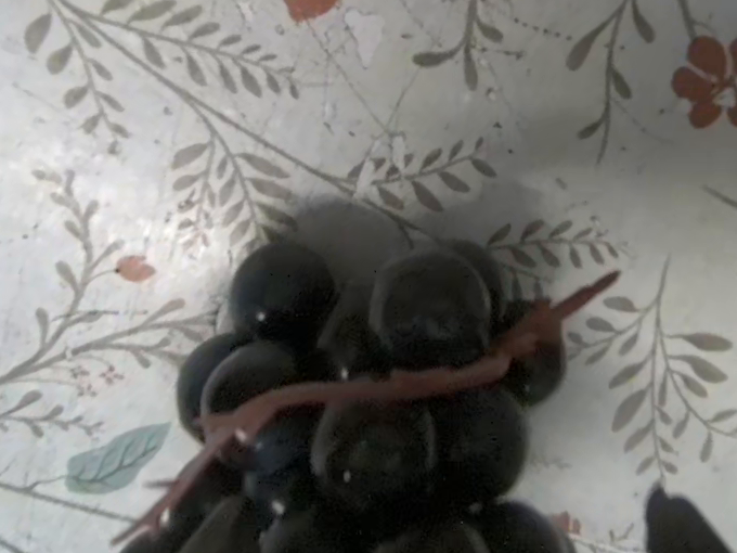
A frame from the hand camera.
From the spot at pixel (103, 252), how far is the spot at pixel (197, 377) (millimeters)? 30 millimetres
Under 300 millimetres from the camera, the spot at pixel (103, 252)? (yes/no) yes
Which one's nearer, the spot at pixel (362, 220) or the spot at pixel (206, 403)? the spot at pixel (206, 403)
